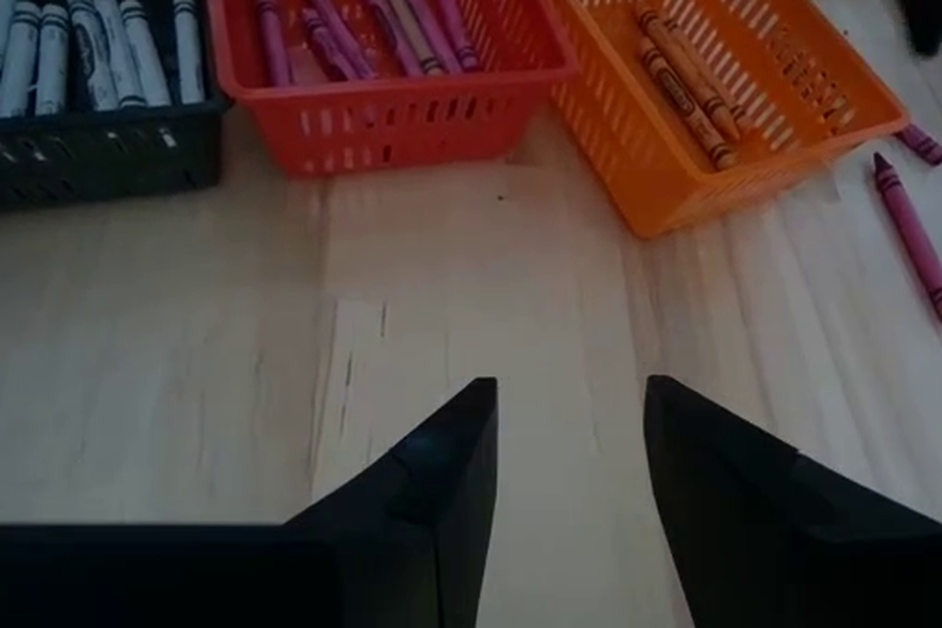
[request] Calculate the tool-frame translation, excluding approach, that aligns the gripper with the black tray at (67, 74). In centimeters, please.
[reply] left: 17.9 cm, then up: 5.6 cm
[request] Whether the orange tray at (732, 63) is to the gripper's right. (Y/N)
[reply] Y
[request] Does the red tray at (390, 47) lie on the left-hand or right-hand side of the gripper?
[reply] left
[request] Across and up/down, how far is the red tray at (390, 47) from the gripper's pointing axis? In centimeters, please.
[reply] left: 6.7 cm, then up: 6.7 cm
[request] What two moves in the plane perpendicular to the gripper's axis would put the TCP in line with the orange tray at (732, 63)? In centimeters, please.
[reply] right: 9.4 cm, then up: 6.1 cm
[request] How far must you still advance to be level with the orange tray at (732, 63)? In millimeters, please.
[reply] 217 mm
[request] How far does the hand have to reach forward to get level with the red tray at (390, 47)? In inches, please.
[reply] 7.4 in
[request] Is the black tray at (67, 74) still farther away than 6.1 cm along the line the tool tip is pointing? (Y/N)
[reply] Y
